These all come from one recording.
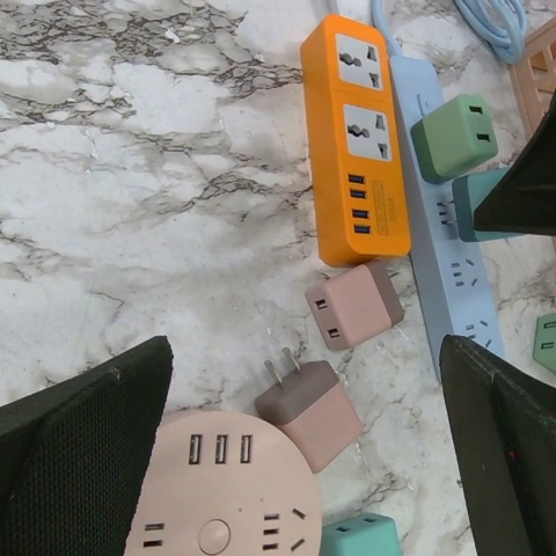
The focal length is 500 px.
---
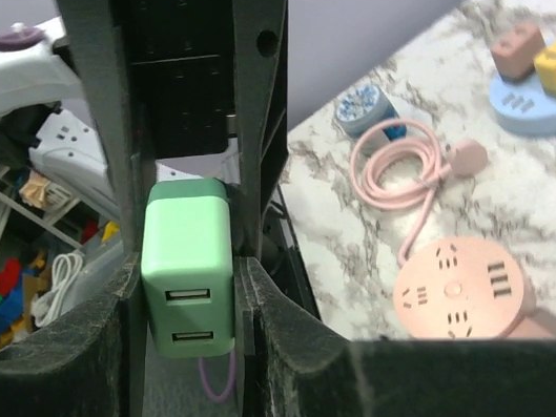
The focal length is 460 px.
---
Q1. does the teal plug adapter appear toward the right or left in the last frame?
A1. Left

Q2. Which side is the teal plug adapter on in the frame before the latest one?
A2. Right

